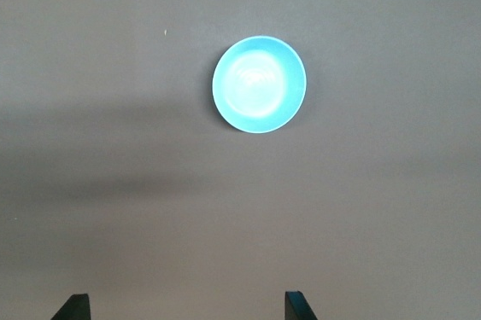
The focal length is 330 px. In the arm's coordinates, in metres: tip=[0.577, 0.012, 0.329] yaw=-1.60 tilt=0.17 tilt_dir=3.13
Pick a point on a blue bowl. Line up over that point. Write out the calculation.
Blue bowl: pixel (260, 76)
Going straight down, the gripper lands at: (198, 155)
Offset right in the image ≈ 0.085 m
Offset up in the image ≈ 0.110 m
Image right, in the arm's axes = (cos(yaw), sin(yaw)) = (cos(-1.60), sin(-1.60)) = (-0.029, -1.000)
Image up, in the arm's axes = (-sin(yaw), cos(yaw)) = (1.000, -0.029)
Move = offset right * image right + offset up * image up = 0.085 * (-0.029, -1.000) + 0.110 * (1.000, -0.029) = (0.108, -0.088) m
Target = tip + move = (0.577, 0.012) + (0.108, -0.088) = (0.685, -0.076) m
Distance to move = sqrt(0.108^2 + (-0.088)^2) = 0.139 m
Lined up already (within 0.02 m)? 0.139 >= 0.02, so no
